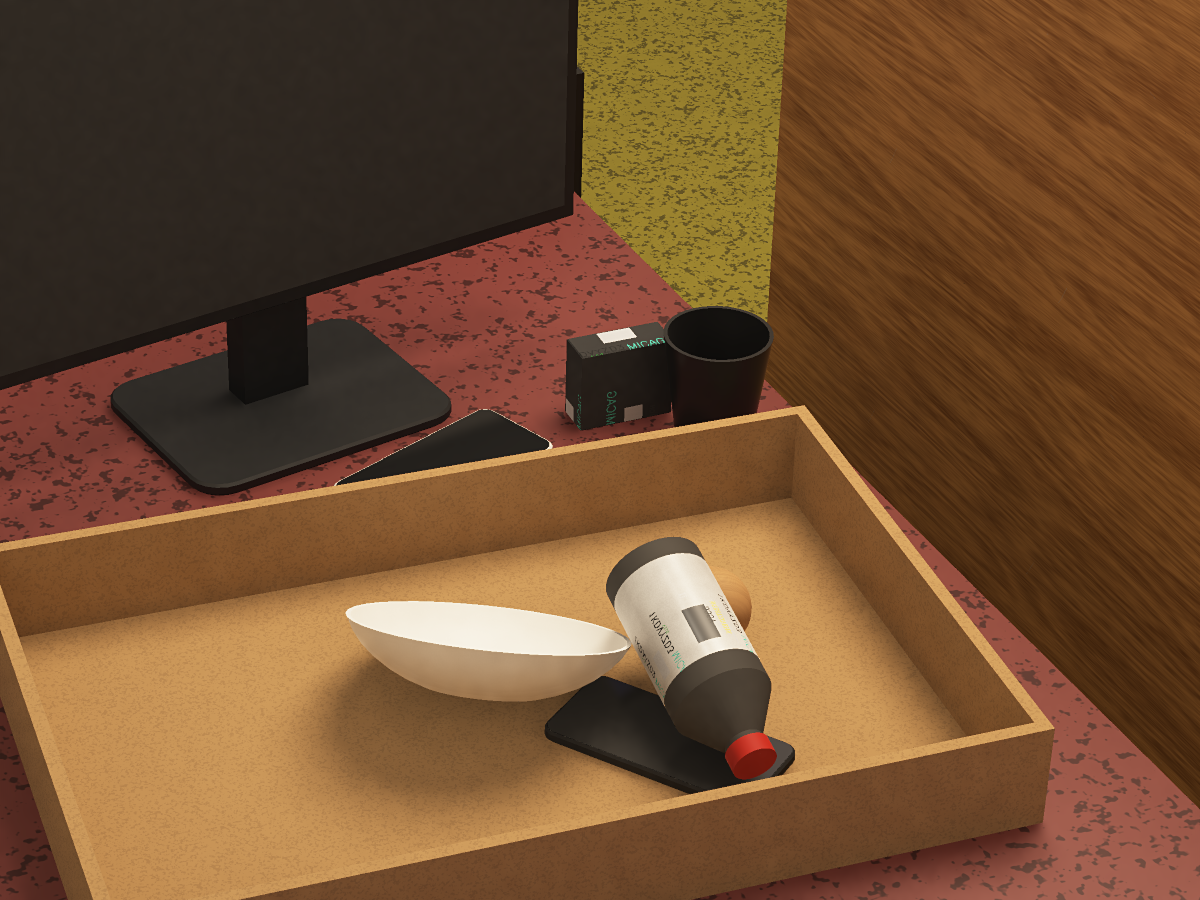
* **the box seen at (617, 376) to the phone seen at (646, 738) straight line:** 0.40 meters.
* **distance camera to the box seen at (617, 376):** 2.40 meters.
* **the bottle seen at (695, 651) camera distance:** 2.04 meters.
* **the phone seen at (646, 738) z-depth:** 2.08 meters.
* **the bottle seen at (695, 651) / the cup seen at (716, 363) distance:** 0.35 meters.
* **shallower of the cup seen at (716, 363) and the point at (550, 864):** The point at (550, 864).
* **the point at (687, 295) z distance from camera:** 4.19 meters.
